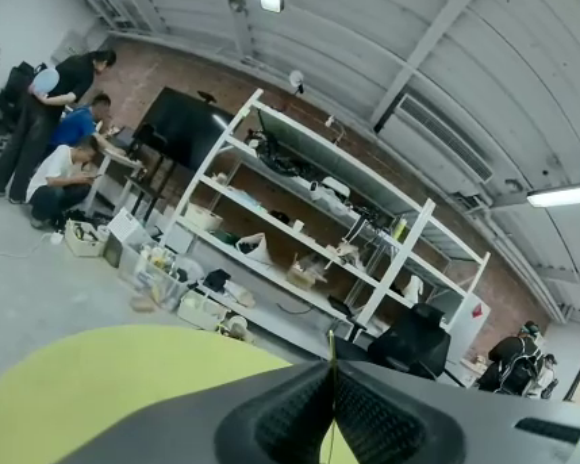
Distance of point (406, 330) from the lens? 152.4 cm from the camera.
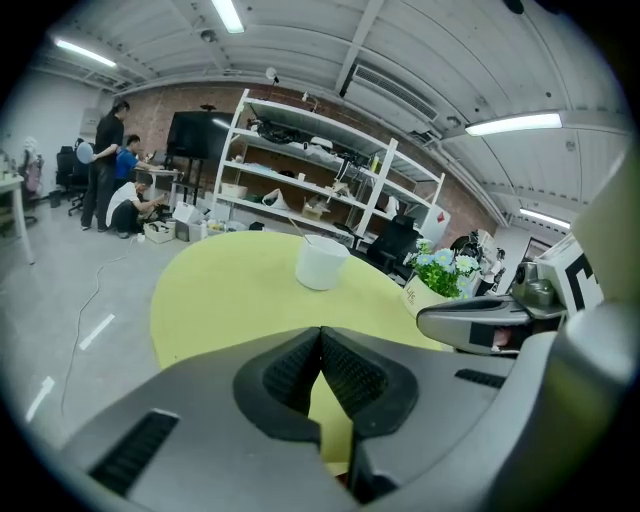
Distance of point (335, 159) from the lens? 173.9 cm from the camera.
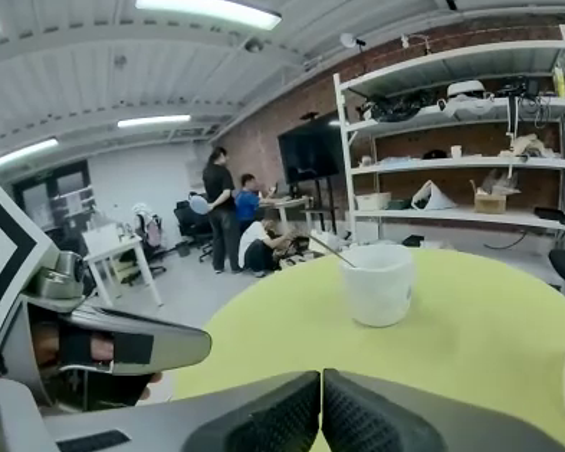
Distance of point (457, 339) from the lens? 19.4 cm from the camera.
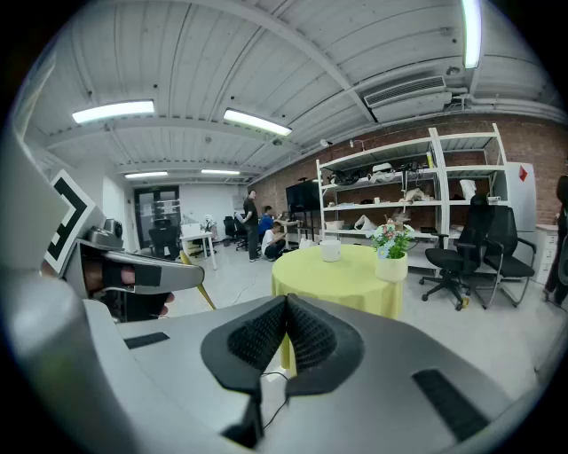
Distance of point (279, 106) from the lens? 209.0 cm from the camera.
